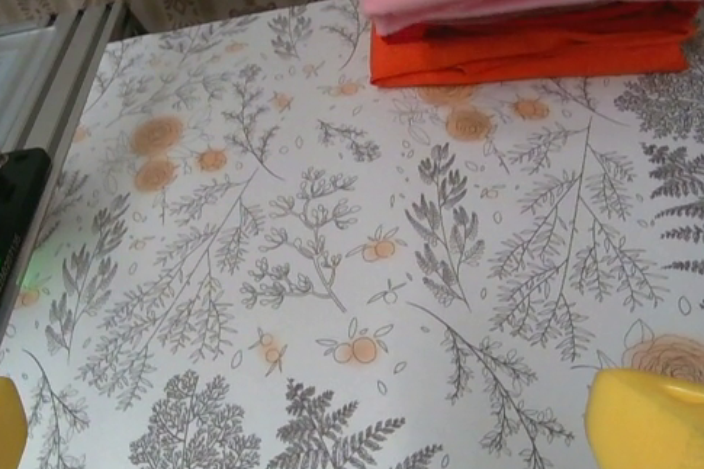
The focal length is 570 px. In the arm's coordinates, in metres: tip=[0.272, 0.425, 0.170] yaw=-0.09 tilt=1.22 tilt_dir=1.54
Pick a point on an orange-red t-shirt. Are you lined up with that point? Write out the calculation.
Orange-red t-shirt: pixel (527, 55)
Spot straight below the gripper: below the picture
Gap right in the picture ≈ 0.127 m
Gap up in the picture ≈ 0.270 m
Picture right, in the arm's axes = (cos(yaw), sin(yaw)) = (cos(-0.09), sin(-0.09)) = (0.996, -0.090)
Picture up, in the arm's axes = (-sin(yaw), cos(yaw)) = (0.090, 0.996)
Move = gap right * picture right + gap up * picture up = 0.127 * (0.996, -0.090) + 0.270 * (0.090, 0.996) = (0.151, 0.257) m
Goal = tip + move = (0.272, 0.425) + (0.151, 0.257) = (0.423, 0.682) m
Length of the move = sqrt(0.151^2 + 0.257^2) = 0.298 m
Lined up (within 0.02 m)? 0.298 >= 0.02, so no
